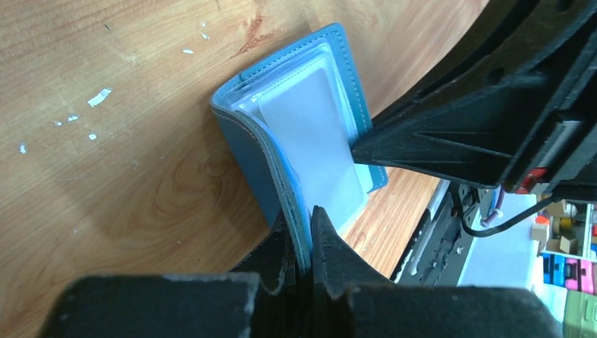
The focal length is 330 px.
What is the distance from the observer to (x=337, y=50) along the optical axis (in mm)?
162

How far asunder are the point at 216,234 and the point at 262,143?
6.0 centimetres

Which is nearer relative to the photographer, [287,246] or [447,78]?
[287,246]

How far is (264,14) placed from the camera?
15.9 centimetres

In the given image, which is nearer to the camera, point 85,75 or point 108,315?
point 108,315

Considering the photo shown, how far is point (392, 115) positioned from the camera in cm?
17.3

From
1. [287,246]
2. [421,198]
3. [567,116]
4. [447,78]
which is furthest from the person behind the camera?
[421,198]

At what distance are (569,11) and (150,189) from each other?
16.3 cm

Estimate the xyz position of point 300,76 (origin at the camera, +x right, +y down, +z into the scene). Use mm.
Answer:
(1, -41, 147)

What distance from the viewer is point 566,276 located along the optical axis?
3.497 meters

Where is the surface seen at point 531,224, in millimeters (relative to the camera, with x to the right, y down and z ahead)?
(526, 125, 716)

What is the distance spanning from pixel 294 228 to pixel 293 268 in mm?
15

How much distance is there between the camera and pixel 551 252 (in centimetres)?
371.4

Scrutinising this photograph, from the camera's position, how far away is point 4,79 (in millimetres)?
94

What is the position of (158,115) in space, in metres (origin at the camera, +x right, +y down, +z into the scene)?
(-0.052, -0.020, 0.125)

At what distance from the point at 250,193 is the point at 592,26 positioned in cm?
14.7

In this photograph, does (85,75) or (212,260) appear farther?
(212,260)

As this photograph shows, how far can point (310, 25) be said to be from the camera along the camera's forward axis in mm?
182

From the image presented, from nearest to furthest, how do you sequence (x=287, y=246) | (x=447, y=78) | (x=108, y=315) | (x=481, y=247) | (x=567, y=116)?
1. (x=108, y=315)
2. (x=287, y=246)
3. (x=567, y=116)
4. (x=447, y=78)
5. (x=481, y=247)

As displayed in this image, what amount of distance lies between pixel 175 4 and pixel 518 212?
0.657 meters

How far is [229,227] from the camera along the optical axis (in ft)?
0.488

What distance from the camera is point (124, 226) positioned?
117mm

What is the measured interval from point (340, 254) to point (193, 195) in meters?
0.072
